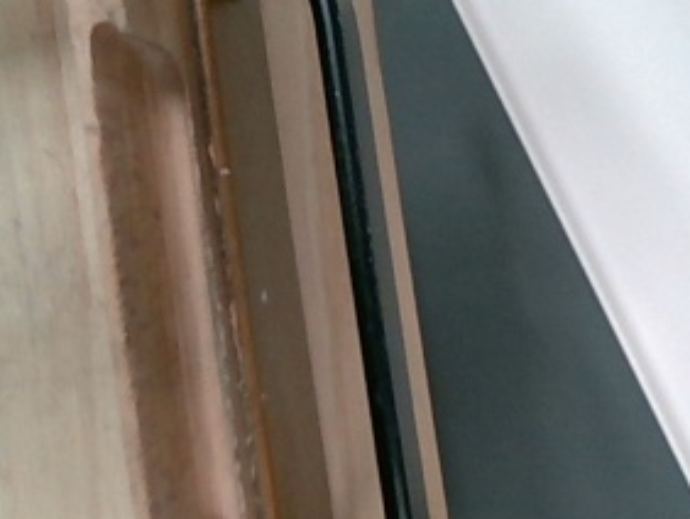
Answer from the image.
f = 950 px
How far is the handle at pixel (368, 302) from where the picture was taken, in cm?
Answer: 21.9 centimeters
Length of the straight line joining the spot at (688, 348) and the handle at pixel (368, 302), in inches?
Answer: 10.9 inches
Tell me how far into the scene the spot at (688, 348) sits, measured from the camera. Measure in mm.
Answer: 441 millimeters
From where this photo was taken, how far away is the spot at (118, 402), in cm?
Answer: 20.7 centimeters
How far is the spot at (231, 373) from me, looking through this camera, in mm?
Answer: 221 millimeters
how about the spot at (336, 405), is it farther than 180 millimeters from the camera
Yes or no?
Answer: Yes
